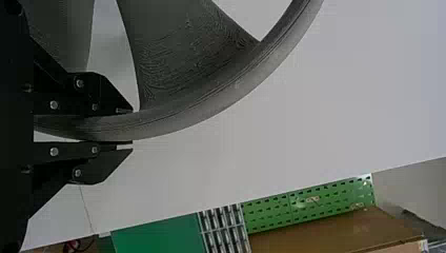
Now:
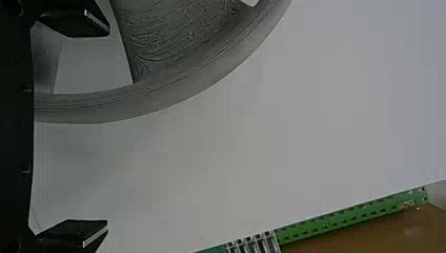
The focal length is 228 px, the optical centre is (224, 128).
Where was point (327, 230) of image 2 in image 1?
[289, 223]
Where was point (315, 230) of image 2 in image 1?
[280, 223]
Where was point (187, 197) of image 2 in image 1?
[182, 178]
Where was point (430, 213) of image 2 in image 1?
[375, 214]
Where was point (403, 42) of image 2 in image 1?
[323, 94]
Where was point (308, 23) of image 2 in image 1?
[268, 77]
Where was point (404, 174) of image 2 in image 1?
[318, 174]
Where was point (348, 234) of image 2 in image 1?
[307, 228]
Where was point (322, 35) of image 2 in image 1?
[275, 85]
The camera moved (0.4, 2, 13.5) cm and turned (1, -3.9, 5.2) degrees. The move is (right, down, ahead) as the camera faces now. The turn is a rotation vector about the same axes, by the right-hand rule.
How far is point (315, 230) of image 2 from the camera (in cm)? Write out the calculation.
In image 1: (280, 223)
Lens distortion: small
Corrected for the turn = (280, 223) rotated by (-1, 3.9, -5.2) degrees = (306, 223)
Parallax in x = 306 - 315 = -9 px, too small to triangulate
Depth by eye ≈ 113.5 cm
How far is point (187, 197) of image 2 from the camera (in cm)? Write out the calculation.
In image 1: (182, 178)
Lens distortion: small
Corrected for the turn = (182, 178) rotated by (-1, 3.9, -5.2) degrees = (203, 185)
Parallax in x = 203 - 187 = 16 px
Pixels from centre = 203 - 224 = -21 px
Depth = (focal length × move right - pixels from centre × move ahead) / parallax = (228 × 0.4 - (-21) × 13.5) / 16 = (91.2 - (-283.5)) / 16 = 374.7 / 16 = 23.4 cm
